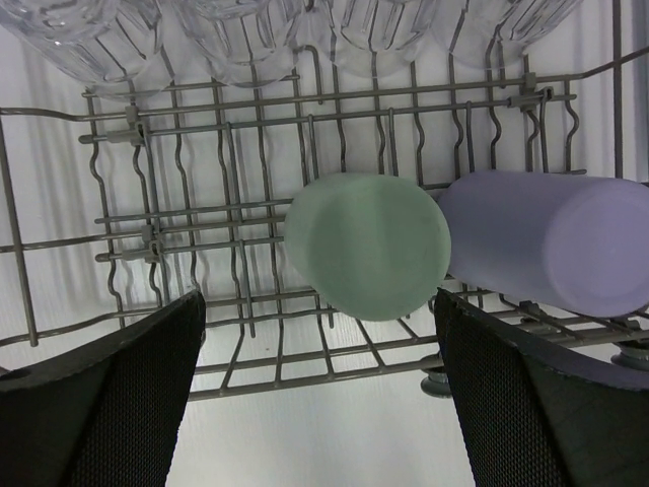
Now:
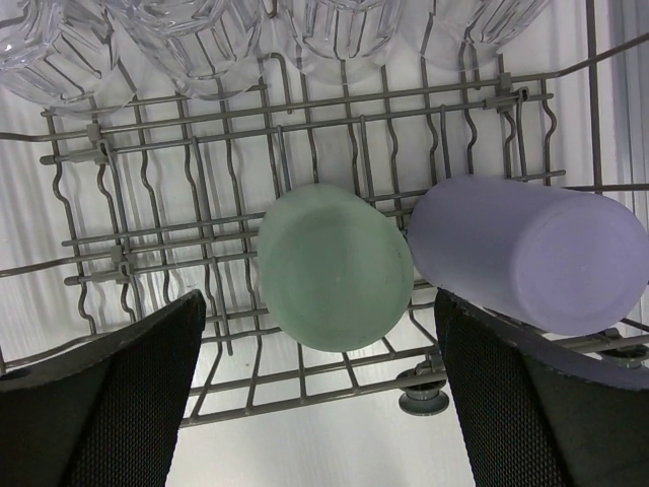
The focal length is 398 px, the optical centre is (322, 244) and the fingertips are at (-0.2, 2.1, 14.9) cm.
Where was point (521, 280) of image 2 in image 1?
[553, 264]
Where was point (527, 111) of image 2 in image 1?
[550, 110]
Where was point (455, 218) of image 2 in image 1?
[483, 206]
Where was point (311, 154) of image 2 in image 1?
[340, 144]
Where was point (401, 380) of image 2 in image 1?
[426, 362]
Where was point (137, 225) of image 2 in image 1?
[167, 207]
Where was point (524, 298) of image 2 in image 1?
[556, 282]
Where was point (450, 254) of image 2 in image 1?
[477, 242]
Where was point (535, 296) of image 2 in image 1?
[568, 279]
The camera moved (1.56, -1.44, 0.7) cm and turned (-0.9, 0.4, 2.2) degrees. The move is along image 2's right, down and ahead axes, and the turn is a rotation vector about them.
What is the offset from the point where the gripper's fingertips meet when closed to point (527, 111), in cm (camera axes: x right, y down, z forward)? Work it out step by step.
In image 1: (550, 110)
Lens distortion: small
With the camera's turn undone = (550, 110) rotated by (0.9, -0.4, -2.2) degrees = (542, 95)
Shift in y = 95 - 111 = -16 px
Pixels from centre = 95 - 244 = -149 px
Depth = (focal length × move down - pixels from centre × move ahead) / shift = (398 × (-1.44) - (-149) × 0.7) / (-16) = (-573.12 - (-104.3)) / (-16) = -468.82 / (-16) = 29.3 cm
Right of the camera ≈ 15.3 cm
Down from the camera ≈ -9.9 cm
From the fingertips = (right, down, depth) - fingertips = (15.3, -9.9, 29.3) - (-0.2, 2.1, 14.9) = (15.5, -12.0, 14.4) cm
If I closed now, would that point be between the fingertips? no
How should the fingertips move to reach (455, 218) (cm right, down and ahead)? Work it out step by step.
In image 1: (483, 206)
Lens distortion: small
With the camera's turn undone = (483, 206) rotated by (0.9, -0.4, -2.2) degrees = (478, 194)
Shift in y = 194 - 218 = -24 px
Pixels from centre = 194 - 244 = -50 px
Depth = (focal length × move down - pixels from centre × move ahead) / shift = (398 × (-1.44) - (-50) × 0.7) / (-24) = (-573.12 - (-35)) / (-24) = -538.12 / (-24) = 22.4 cm
Right of the camera = (x - centre x) × depth / focal length = (455 - 322) × 22.4 / 398 = 7.5 cm
Down from the camera = (y - centre y) × depth / focal length = (218 - 244) × 22.4 / 398 = -1.5 cm
From the fingertips = (right, down, depth) - fingertips = (7.5, -1.5, 22.4) - (-0.2, 2.1, 14.9) = (7.7, -3.6, 7.5) cm
If I closed now, would that point be between the fingertips? no
